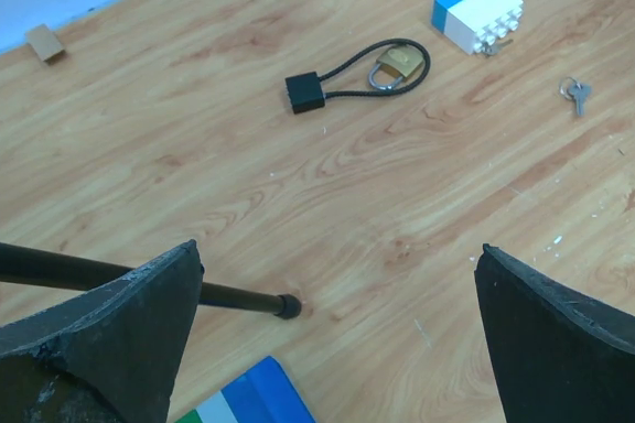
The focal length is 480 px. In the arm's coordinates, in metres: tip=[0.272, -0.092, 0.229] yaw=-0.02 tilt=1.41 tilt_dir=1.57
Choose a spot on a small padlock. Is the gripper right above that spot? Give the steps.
Small padlock: at (400, 61)
Spot straight below the gripper: (372, 374)
Offset right in the image ≈ 0.033 m
Offset up in the image ≈ 0.283 m
Image right, in the arm's axes = (cos(yaw), sin(yaw)) = (cos(-0.02), sin(-0.02)) = (1.000, -0.020)
Image up, in the arm's axes = (-sin(yaw), cos(yaw)) = (0.020, 1.000)
Move = offset right × image right + offset up × image up = 0.033 × (1.000, -0.020) + 0.283 × (0.020, 1.000) = (0.039, 0.282) m
Target = tip + move = (0.272, -0.092) + (0.039, 0.282) = (0.311, 0.190) m
Distance to move = √(0.039² + 0.282²) = 0.285 m
Lined up (within 0.02 m)? 0.285 ≥ 0.02, so no
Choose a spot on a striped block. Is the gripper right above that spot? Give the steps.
Striped block: at (250, 422)
Spot straight below the gripper: (372, 374)
Offset right in the image ≈ -0.076 m
Offset up in the image ≈ -0.035 m
Image right, in the arm's axes = (cos(yaw), sin(yaw)) = (cos(-0.02), sin(-0.02)) = (1.000, -0.020)
Image up, in the arm's axes = (-sin(yaw), cos(yaw)) = (0.020, 1.000)
Move = offset right × image right + offset up × image up = -0.076 × (1.000, -0.020) + (-0.035) × (0.020, 1.000) = (-0.077, -0.033) m
Target = tip + move = (0.272, -0.092) + (-0.077, -0.033) = (0.195, -0.125) m
Distance to move = √((-0.077)² + (-0.033)²) = 0.084 m
Lined up (within 0.02 m)? 0.084 ≥ 0.02, so no
